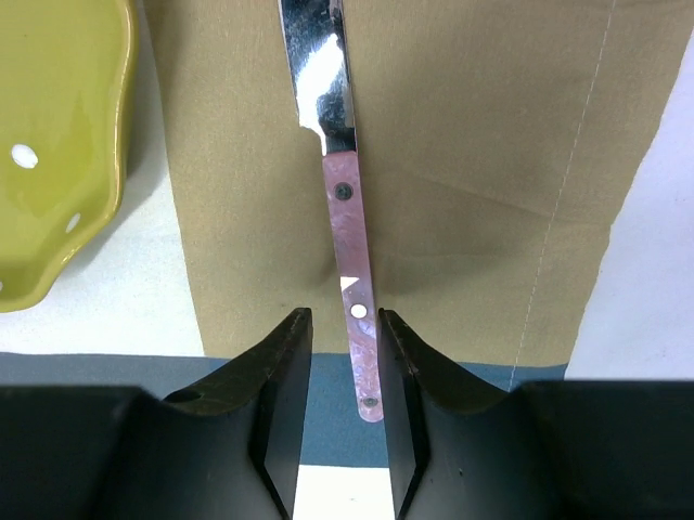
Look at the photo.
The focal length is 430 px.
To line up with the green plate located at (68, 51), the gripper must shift left.
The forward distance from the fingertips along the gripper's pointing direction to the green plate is 39 millimeters.
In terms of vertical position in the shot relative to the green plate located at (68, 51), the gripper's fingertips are further down.
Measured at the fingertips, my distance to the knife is 92 millimeters.
